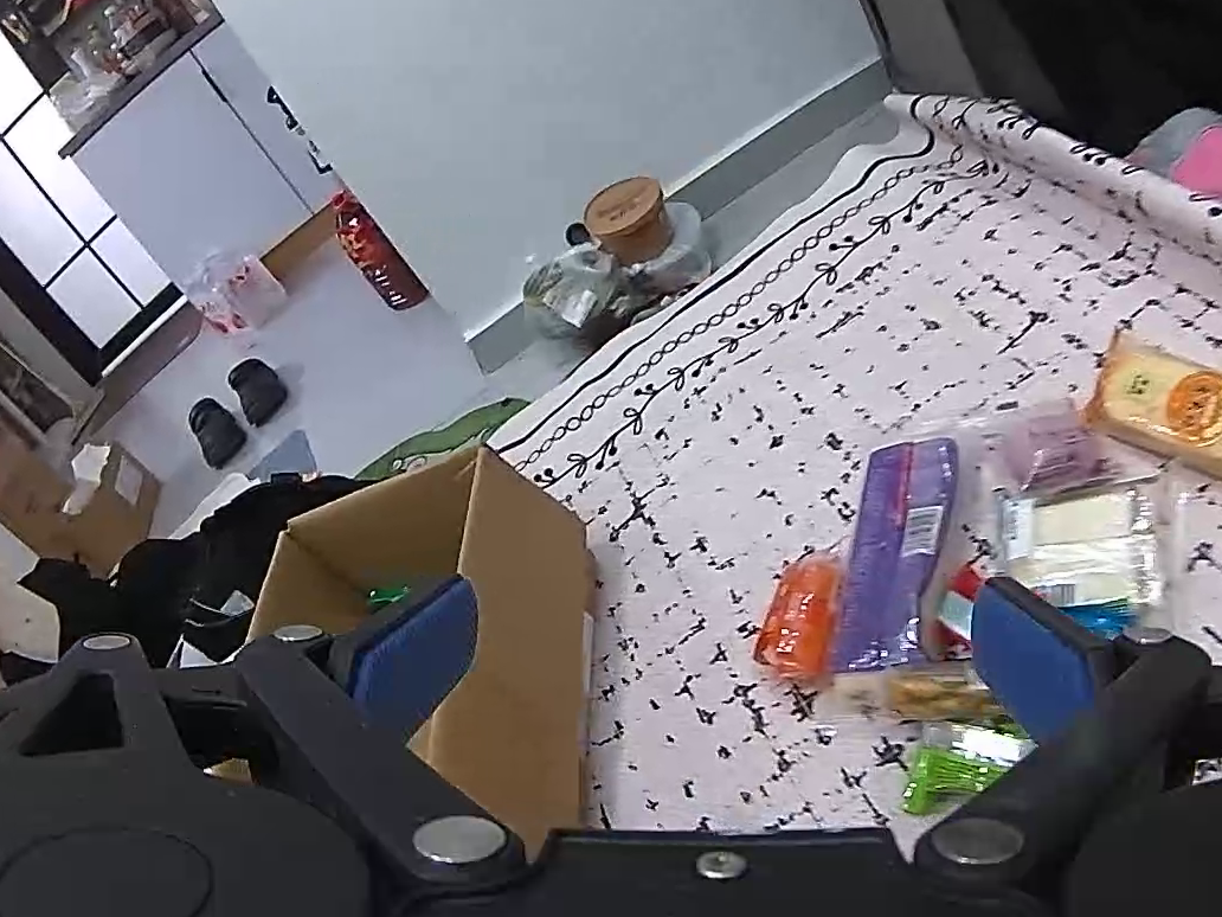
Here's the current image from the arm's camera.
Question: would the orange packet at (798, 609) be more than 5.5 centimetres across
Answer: Nope

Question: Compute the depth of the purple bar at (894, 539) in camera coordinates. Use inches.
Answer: Approx. 13.8 inches

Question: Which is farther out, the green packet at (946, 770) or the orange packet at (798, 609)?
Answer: The orange packet

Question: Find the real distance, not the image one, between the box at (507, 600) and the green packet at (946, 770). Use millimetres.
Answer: Approx. 192 millimetres

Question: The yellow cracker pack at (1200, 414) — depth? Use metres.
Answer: Approx. 0.316 metres

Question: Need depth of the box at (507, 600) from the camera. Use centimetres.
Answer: Approx. 36.0 centimetres

